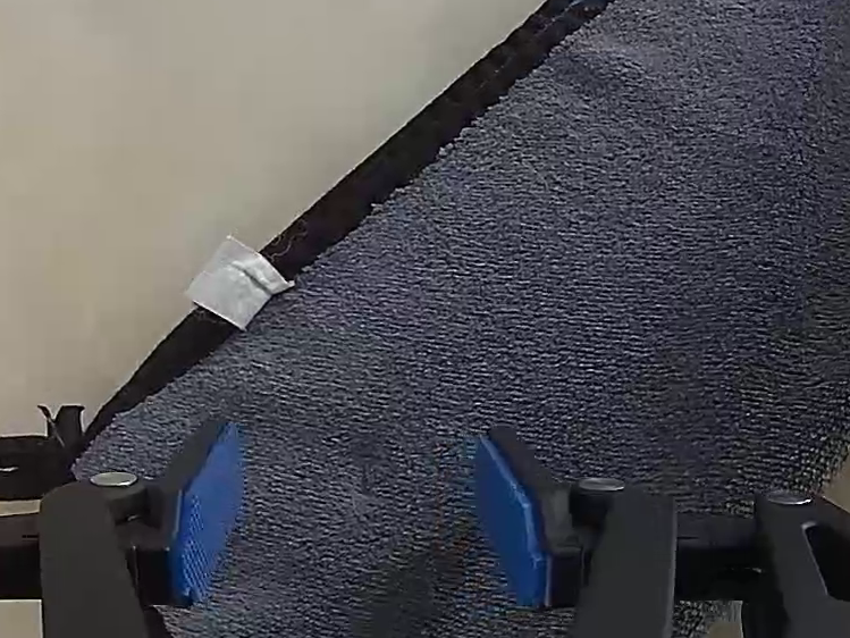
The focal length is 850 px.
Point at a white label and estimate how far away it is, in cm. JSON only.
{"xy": [236, 280], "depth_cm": 21.5}
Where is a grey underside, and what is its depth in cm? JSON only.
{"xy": [690, 254], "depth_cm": 17.6}
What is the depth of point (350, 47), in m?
0.26
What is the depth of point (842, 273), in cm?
16.2
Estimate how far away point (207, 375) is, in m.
0.20
